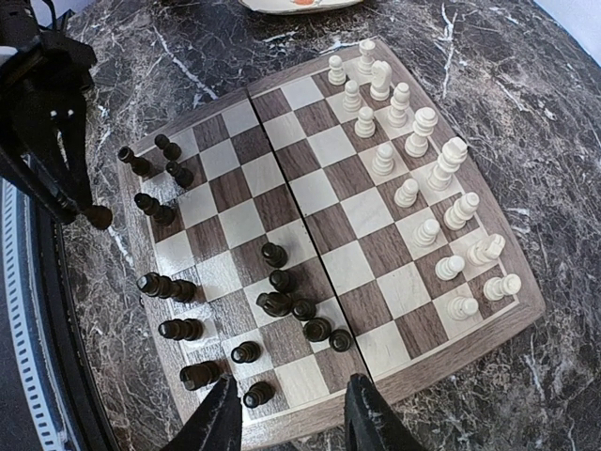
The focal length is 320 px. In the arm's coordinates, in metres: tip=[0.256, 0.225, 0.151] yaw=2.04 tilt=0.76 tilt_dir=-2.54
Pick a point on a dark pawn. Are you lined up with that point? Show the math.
Dark pawn: pixel (197, 376)
Spot straight below the gripper: (317, 356)
Error right in the picture ≈ -0.074 m
Error up in the picture ≈ -0.013 m
Picture right, in the arm's axes = (cos(yaw), sin(yaw)) = (cos(2.04), sin(2.04)) = (-0.452, 0.892)
Picture up, in the arm's axes = (-sin(yaw), cos(yaw)) = (-0.892, -0.452)
Move = error right * picture right + error up * picture up = -0.074 * (-0.452, 0.892) + (-0.013) * (-0.892, -0.452) = (0.045, -0.060) m
New position = tip + move = (0.256, 0.225) + (0.045, -0.060) = (0.301, 0.165) m
Distance to move = sqrt(0.045^2 + (-0.060)^2) = 0.075 m
Lined up (within 0.02 m)? 0.075 >= 0.02, so no
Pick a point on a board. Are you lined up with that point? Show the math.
Board: pixel (276, 157)
Spot straight below the gripper: (317, 356)
Error right in the picture ≈ -0.029 m
Error up in the picture ≈ 0.151 m
Picture right, in the arm's axes = (cos(yaw), sin(yaw)) = (cos(2.04), sin(2.04)) = (-0.452, 0.892)
Picture up, in the arm's axes = (-sin(yaw), cos(yaw)) = (-0.892, -0.452)
Move = error right * picture right + error up * picture up = -0.029 * (-0.452, 0.892) + 0.151 * (-0.892, -0.452) = (-0.122, -0.094) m
New position = tip + move = (0.256, 0.225) + (-0.122, -0.094) = (0.134, 0.131) m
Distance to move = sqrt((-0.122)^2 + (-0.094)^2) = 0.154 m
Lined up (within 0.02 m)? 0.154 >= 0.02, so no
